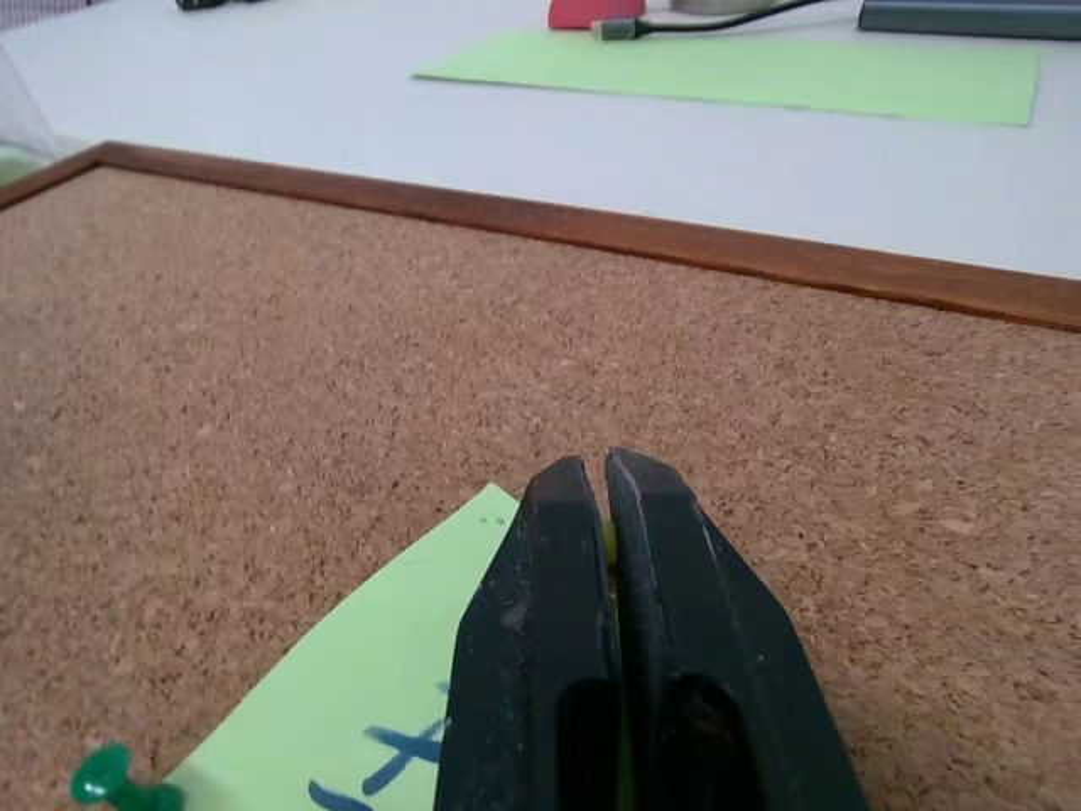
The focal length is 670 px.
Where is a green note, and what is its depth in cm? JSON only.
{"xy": [973, 85], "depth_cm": 27.9}
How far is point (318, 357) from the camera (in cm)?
15.7
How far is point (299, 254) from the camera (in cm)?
19.8
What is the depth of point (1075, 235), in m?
0.184
